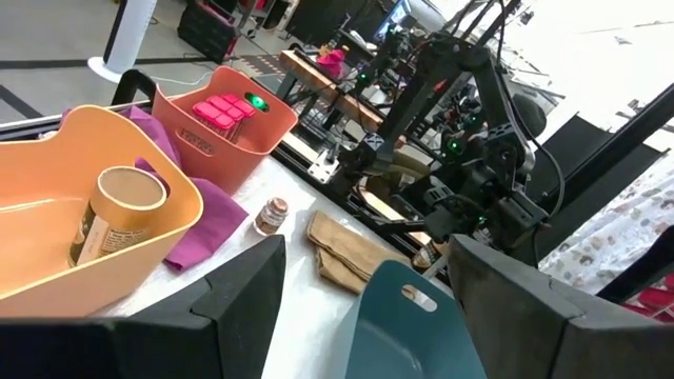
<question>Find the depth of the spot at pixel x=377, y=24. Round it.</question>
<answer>329 centimeters.</answer>
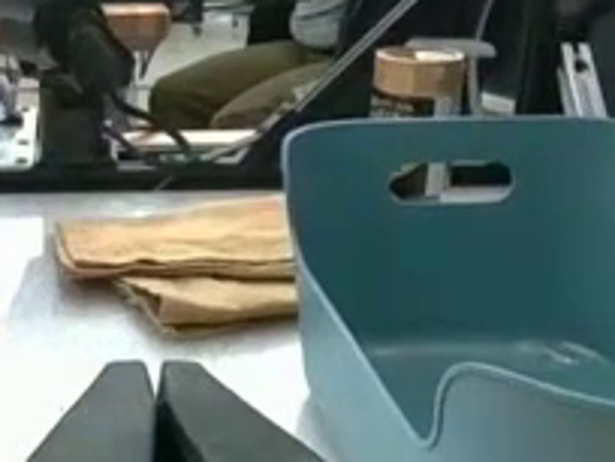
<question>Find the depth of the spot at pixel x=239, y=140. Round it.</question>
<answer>82 centimeters.</answer>
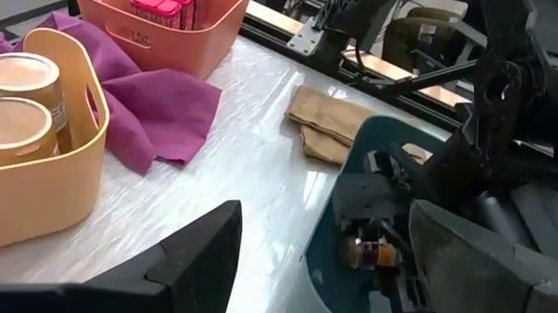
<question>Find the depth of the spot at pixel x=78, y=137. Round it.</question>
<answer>38 centimeters.</answer>
